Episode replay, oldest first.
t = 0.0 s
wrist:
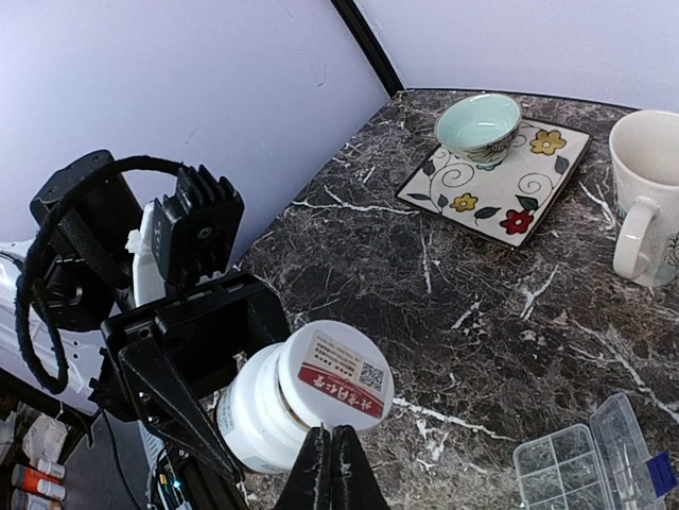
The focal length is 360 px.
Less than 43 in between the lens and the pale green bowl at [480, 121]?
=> yes
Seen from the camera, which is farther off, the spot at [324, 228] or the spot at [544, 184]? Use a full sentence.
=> Between the spot at [324, 228] and the spot at [544, 184], the one lying at greater depth is the spot at [324, 228].
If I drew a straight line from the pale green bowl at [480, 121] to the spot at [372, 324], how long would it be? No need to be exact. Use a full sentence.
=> Taking depth into account, the pale green bowl at [480, 121] and the spot at [372, 324] are 12 in apart.
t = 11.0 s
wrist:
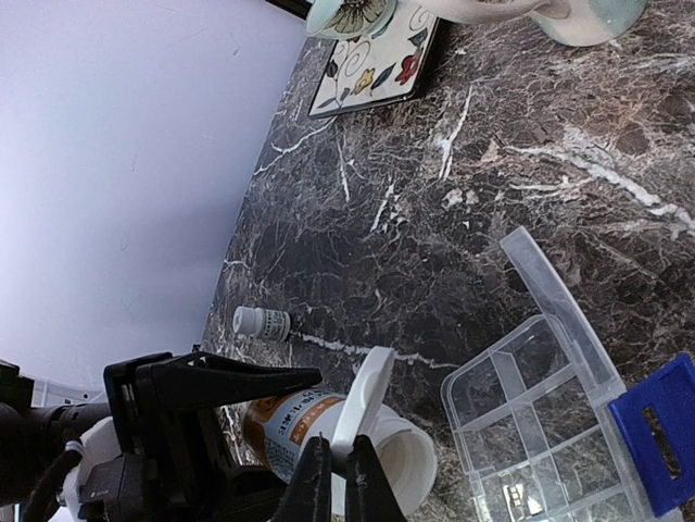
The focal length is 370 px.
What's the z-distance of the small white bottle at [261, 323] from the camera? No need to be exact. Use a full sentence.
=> The distance between the lens and the small white bottle at [261, 323] is 13 in.
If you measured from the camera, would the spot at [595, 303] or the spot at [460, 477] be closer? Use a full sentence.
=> Out of the spot at [595, 303] and the spot at [460, 477], closest to the camera is the spot at [460, 477].
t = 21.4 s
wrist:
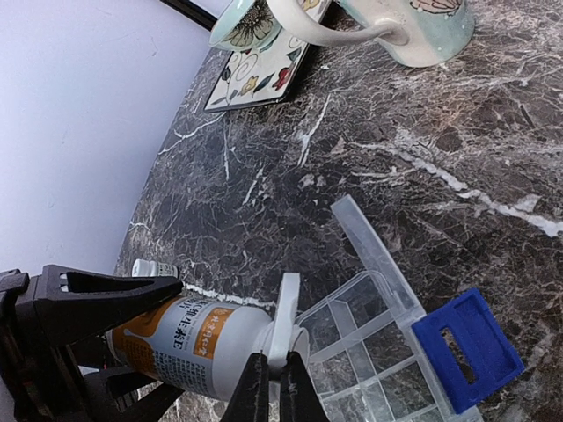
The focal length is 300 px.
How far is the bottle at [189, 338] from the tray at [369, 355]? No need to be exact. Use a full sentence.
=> Measured point to point, the bottle at [189, 338] and the tray at [369, 355] are 4 in apart.
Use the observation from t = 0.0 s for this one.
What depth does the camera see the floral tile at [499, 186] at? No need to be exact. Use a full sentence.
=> From the lens, the floral tile at [499, 186] is about 16 in away.
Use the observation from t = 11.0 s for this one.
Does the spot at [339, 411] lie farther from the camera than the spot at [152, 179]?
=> no
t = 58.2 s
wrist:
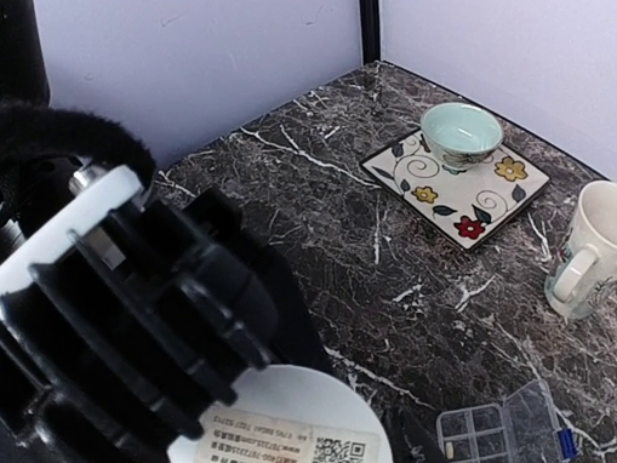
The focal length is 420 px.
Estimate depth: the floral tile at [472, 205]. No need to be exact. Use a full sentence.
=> The picture puts the floral tile at [472, 205] at a depth of 21 in.
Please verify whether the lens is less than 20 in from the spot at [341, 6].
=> no
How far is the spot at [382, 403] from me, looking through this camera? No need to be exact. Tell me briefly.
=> The spot at [382, 403] is at a depth of 15 in.
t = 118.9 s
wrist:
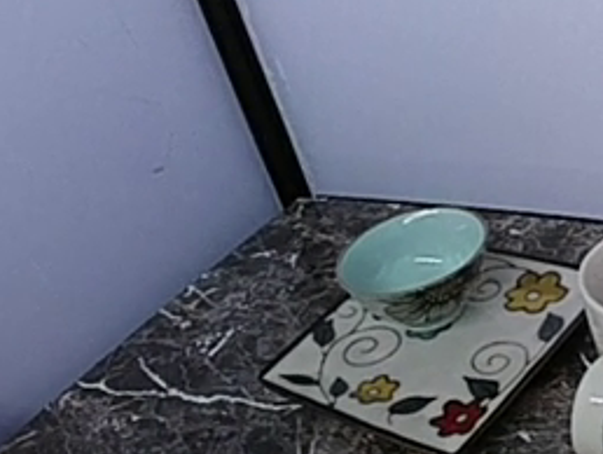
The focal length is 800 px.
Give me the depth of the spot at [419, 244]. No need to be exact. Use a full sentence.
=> The spot at [419, 244] lies at roughly 25 in from the camera.
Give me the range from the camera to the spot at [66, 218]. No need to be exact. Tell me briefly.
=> The depth at the spot at [66, 218] is 32 in.
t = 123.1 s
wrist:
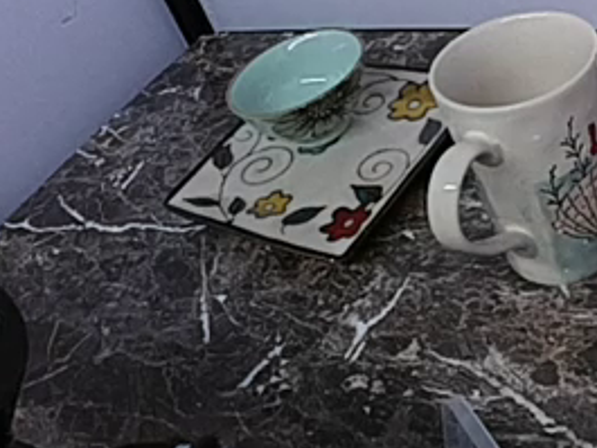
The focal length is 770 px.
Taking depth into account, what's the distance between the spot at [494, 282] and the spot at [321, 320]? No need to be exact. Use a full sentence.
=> The direct distance between the spot at [494, 282] and the spot at [321, 320] works out to 4 in.
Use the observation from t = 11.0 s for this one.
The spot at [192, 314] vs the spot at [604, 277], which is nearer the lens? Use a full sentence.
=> Comparing the spot at [192, 314] with the spot at [604, 277], the nearer to the camera is the spot at [604, 277].
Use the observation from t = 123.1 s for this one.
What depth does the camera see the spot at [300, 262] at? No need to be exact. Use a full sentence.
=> The distance between the lens and the spot at [300, 262] is 22 in.
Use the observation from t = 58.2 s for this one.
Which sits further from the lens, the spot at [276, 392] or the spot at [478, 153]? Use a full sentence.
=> Of the spot at [478, 153] and the spot at [276, 392], the one with the larger depth is the spot at [478, 153].
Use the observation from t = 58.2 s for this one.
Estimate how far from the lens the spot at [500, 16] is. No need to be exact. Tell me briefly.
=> The spot at [500, 16] sits 23 in from the camera.
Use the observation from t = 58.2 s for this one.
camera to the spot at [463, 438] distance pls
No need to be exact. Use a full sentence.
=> Measured from the camera, the spot at [463, 438] is 14 in away.
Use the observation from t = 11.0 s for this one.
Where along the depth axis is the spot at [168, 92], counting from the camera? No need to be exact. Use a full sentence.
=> The picture puts the spot at [168, 92] at a depth of 23 in.
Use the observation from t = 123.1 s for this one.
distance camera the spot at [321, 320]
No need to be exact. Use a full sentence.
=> The distance from the camera to the spot at [321, 320] is 20 in.
